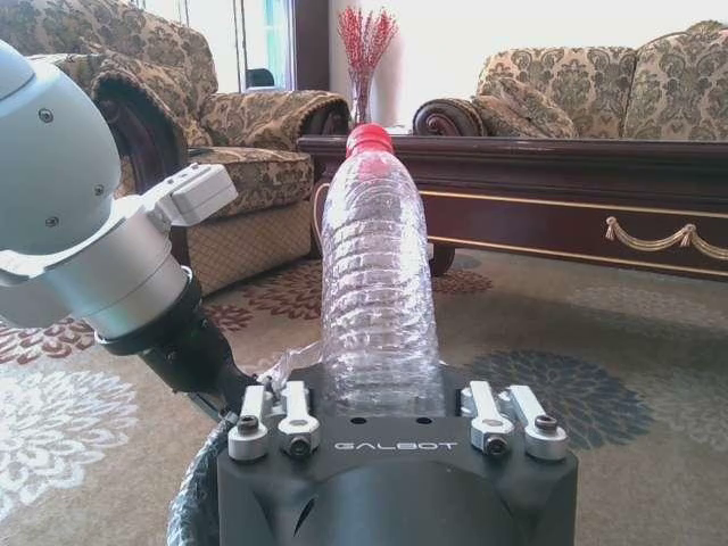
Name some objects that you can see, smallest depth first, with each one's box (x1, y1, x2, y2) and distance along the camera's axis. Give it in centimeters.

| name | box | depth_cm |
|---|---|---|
| dark wooden coffee table | [299, 136, 728, 280] | 70.3 |
| floral cushion | [0, 0, 217, 111] | 131.3 |
| floral cushion | [190, 147, 313, 217] | 136.0 |
| floral armchair | [0, 0, 348, 293] | 156.0 |
| floral cushion | [201, 91, 348, 151] | 172.5 |
| floral cushion | [489, 77, 577, 139] | 189.7 |
| floral cushion | [472, 96, 546, 138] | 192.8 |
| floral cushion | [624, 22, 728, 140] | 199.4 |
| floral armchair | [413, 22, 728, 140] | 200.9 |
| floral cushion | [478, 47, 636, 138] | 214.8 |
| glass vase | [350, 76, 372, 127] | 289.6 |

